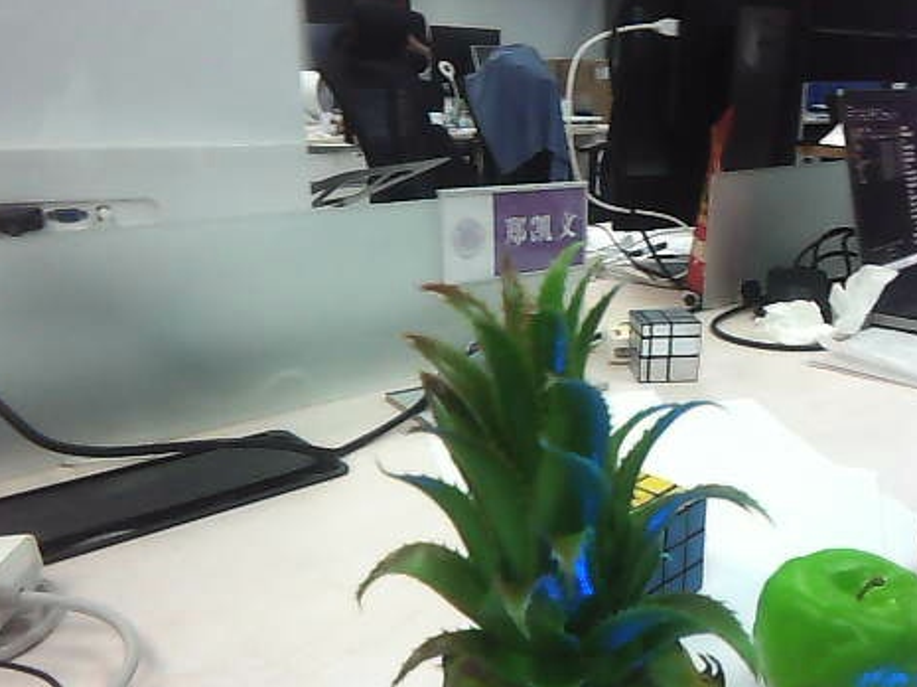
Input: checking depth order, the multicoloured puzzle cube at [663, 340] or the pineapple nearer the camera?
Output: The pineapple, by the look of it.
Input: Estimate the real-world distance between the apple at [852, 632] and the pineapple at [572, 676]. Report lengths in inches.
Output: About 8 inches, straight-line.
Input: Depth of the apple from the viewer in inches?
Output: Approximately 14 inches.
